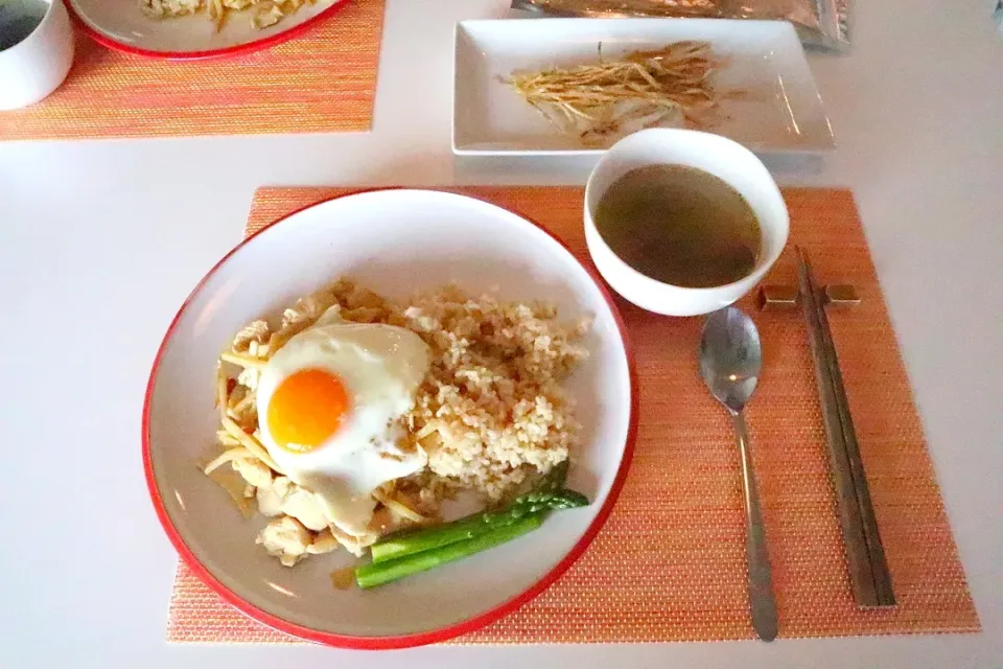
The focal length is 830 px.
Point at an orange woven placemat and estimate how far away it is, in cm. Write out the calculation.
Pixel: (700, 476)
Opposite edges: (180, 570), (919, 444)
Size in pixels = sqrt((919 - 180)^2 + (570 - 444)^2) = 750 px
Real size ≈ 40.0 cm
Depth = focal length * real size / size in pixels = 830 * 40.0 / 750 = 44.3 cm
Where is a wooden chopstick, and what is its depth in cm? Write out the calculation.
Pixel: (844, 456)
Opposite edges: (800, 249), (876, 603)
Size in pixels = sqrt((876 - 800)^2 + (603 - 249)^2) = 362 px
Real size ≈ 19.3 cm
Depth = focal length * real size / size in pixels = 830 * 19.3 / 362 = 44.3 cm
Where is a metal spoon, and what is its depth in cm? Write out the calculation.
Pixel: (735, 391)
Opposite edges: (725, 309), (769, 639)
Size in pixels = sqrt((769 - 725)^2 + (639 - 309)^2) = 333 px
Real size ≈ 18.9 cm
Depth = focal length * real size / size in pixels = 830 * 18.9 / 333 = 47.1 cm
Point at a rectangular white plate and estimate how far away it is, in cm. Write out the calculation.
Pixel: (578, 41)
Opposite edges: (456, 78), (813, 82)
Size in pixels = sqrt((813 - 456)^2 + (82 - 78)^2) = 357 px
Real size ≈ 25.4 cm
Depth = focal length * real size / size in pixels = 830 * 25.4 / 357 = 59.1 cm
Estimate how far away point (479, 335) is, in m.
0.470
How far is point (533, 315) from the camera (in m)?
0.466
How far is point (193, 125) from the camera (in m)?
0.588
